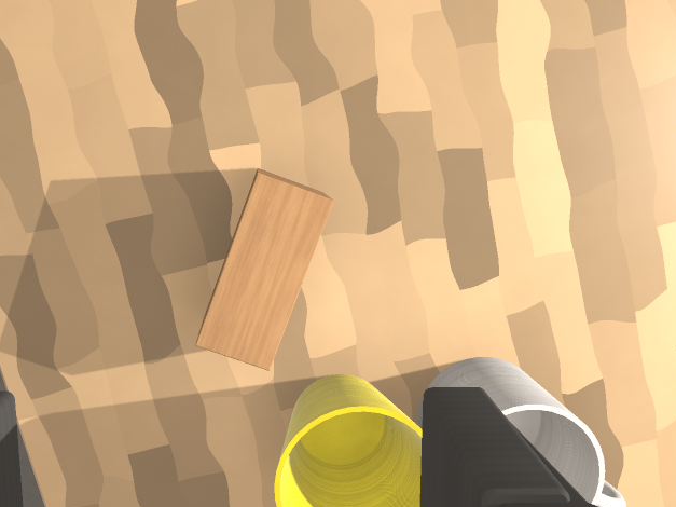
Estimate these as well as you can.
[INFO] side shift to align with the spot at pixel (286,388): Right 0.5 inches.
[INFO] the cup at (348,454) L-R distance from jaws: Right 2.1 inches.
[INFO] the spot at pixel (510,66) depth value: 16.5 inches.
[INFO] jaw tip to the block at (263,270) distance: 10.1 inches.
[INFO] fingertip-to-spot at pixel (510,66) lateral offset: Right 5.9 inches.
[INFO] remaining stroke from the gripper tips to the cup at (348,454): 12.5 inches.
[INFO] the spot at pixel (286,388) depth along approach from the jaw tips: 12.6 inches.
